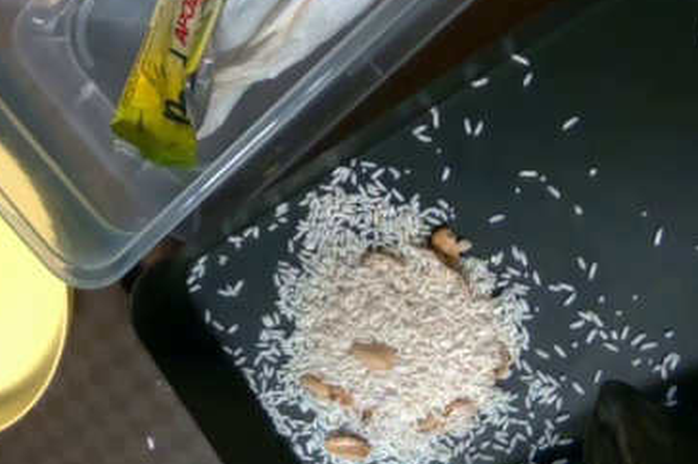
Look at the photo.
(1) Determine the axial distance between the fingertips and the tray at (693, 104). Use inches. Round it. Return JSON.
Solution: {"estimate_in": 6}
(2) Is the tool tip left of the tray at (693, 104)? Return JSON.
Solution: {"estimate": true}
